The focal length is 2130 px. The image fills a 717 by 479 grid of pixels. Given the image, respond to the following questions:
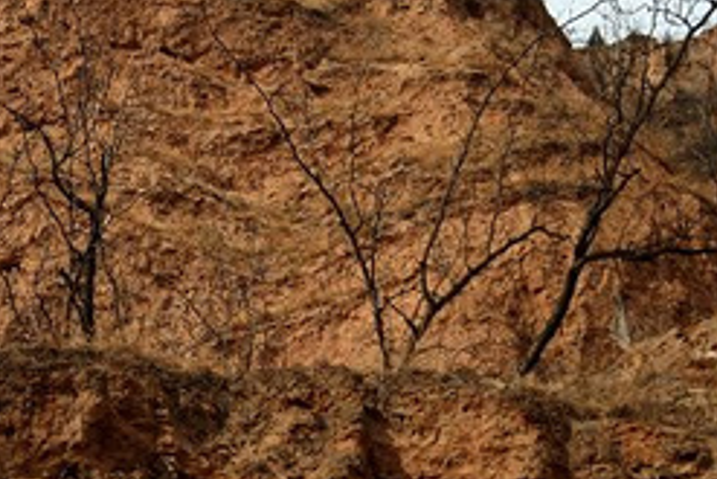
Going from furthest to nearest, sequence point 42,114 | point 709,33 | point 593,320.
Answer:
point 709,33
point 42,114
point 593,320

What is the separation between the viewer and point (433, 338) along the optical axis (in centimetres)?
1951

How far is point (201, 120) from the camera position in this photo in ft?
77.1

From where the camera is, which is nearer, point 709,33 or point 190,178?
point 190,178

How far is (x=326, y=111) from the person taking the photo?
2384 cm

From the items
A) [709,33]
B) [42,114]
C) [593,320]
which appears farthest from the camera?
[709,33]

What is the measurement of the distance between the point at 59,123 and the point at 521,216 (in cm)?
530

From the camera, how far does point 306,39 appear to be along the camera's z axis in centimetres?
2475

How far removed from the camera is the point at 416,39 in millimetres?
25037

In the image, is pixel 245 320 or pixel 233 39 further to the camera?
pixel 233 39

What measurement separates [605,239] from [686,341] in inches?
169

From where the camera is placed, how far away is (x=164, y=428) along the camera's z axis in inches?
453

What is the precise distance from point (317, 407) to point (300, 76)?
12754mm

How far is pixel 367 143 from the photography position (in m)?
23.5

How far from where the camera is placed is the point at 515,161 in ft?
73.8

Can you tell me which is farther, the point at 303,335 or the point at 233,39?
the point at 233,39

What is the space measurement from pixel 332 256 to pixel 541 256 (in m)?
2.15

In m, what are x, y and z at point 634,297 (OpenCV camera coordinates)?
(2.57, 0.54, 20.16)

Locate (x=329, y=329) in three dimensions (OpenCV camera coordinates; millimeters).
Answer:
(-279, 860, 20430)

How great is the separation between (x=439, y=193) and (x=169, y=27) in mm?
4388

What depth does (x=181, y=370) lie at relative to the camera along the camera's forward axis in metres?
12.2

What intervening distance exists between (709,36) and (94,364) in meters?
29.0

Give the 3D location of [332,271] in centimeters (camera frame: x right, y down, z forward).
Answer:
(-26, 32, 2112)
